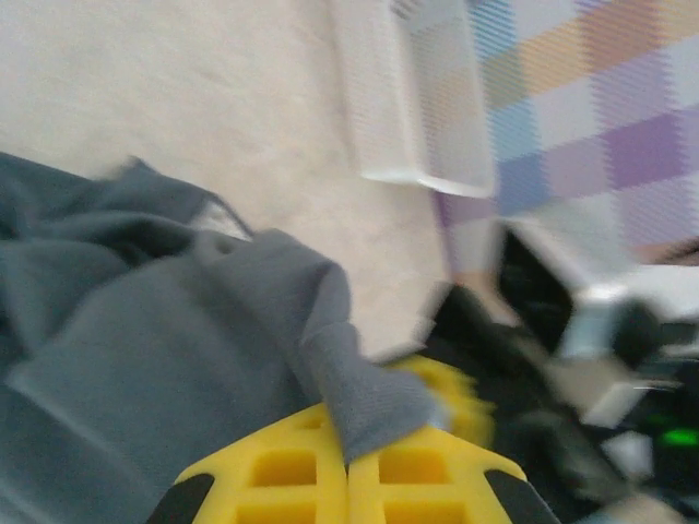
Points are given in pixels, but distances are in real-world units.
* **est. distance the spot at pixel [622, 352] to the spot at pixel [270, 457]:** 10.8 cm
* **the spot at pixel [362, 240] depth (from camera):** 55.1 cm
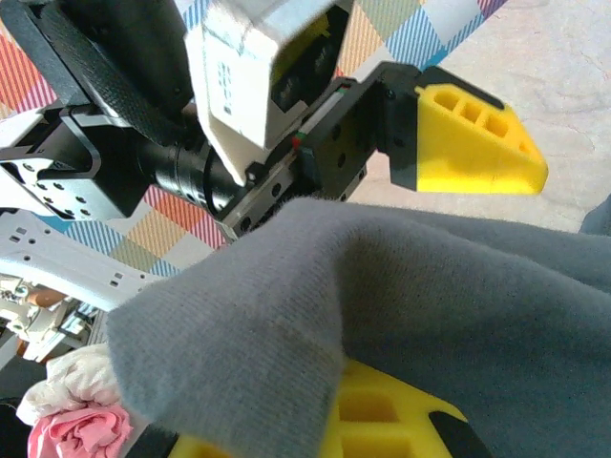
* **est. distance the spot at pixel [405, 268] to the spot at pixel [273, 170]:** 8.9 cm
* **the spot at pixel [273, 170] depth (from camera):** 15.5 cm
